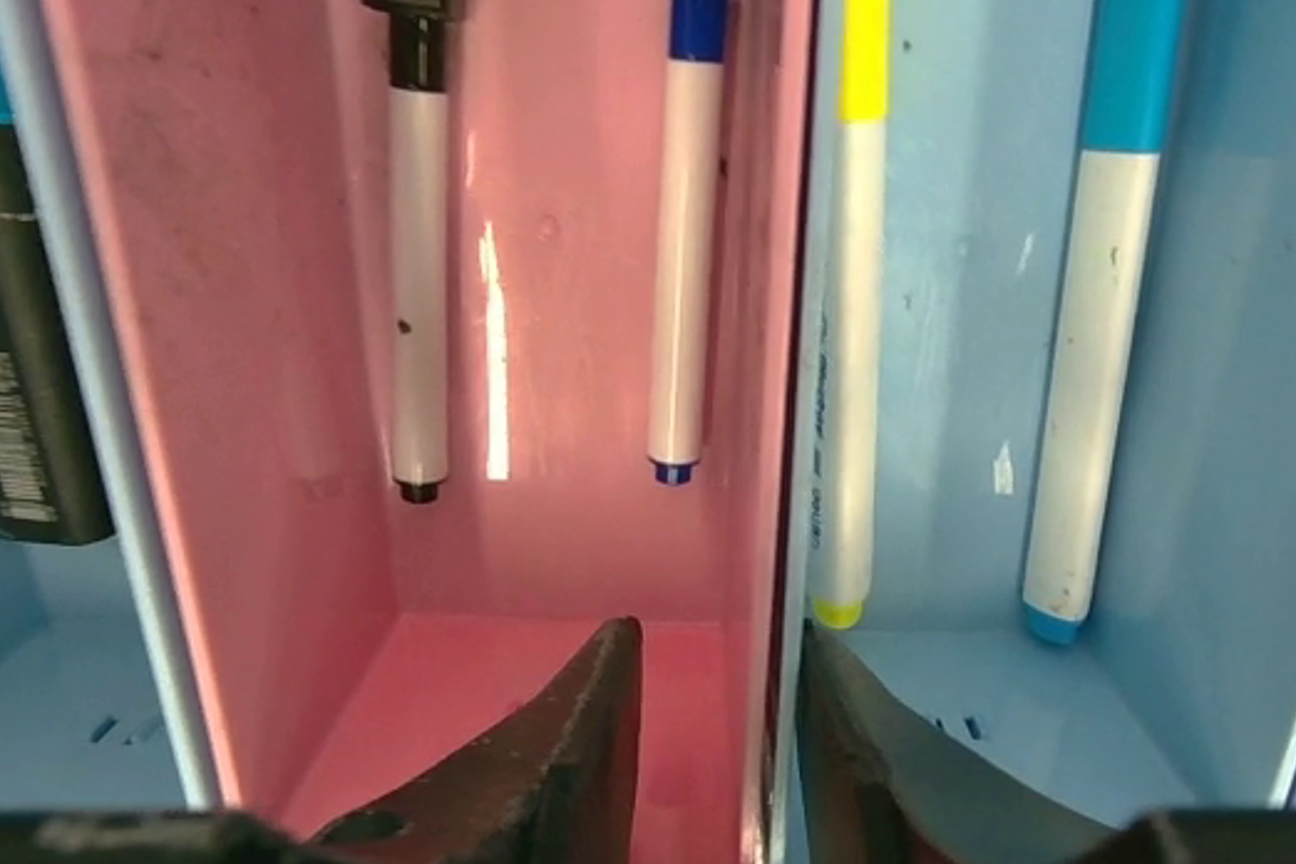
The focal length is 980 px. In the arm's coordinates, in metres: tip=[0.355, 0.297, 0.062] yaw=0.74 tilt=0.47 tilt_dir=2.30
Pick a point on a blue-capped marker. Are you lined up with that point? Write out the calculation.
Blue-capped marker: at (1138, 26)
Going straight down, the gripper lands at: (714, 529)
Offset right in the image ≈ 0.067 m
Offset up in the image ≈ 0.089 m
Image right, in the arm's axes = (cos(yaw), sin(yaw)) = (cos(0.74), sin(0.74)) = (0.738, 0.674)
Image up, in the arm's axes = (-sin(yaw), cos(yaw)) = (-0.674, 0.738)
Move = offset right × image right + offset up × image up = 0.067 × (0.738, 0.674) + 0.089 × (-0.674, 0.738) = (-0.011, 0.111) m
New position = tip + move = (0.355, 0.297) + (-0.011, 0.111) = (0.344, 0.408) m
Distance to move = √((-0.011)² + 0.111²) = 0.112 m
Lined up (within 0.02 m)? 0.112 ≥ 0.02, so no
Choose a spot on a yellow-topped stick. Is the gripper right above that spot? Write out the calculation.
Yellow-topped stick: at (850, 368)
Going straight down, the gripper lands at: (714, 529)
Offset right in the image ≈ 0.025 m
Offset up in the image ≈ 0.033 m
Image right, in the arm's axes = (cos(yaw), sin(yaw)) = (cos(0.74), sin(0.74)) = (0.738, 0.674)
Image up, in the arm's axes = (-sin(yaw), cos(yaw)) = (-0.674, 0.738)
Move = offset right × image right + offset up × image up = 0.025 × (0.738, 0.674) + 0.033 × (-0.674, 0.738) = (-0.004, 0.041) m
New position = tip + move = (0.355, 0.297) + (-0.004, 0.041) = (0.351, 0.338) m
Distance to move = √((-0.004)² + 0.041²) = 0.041 m
Lined up (within 0.02 m)? 0.041 ≥ 0.02, so no
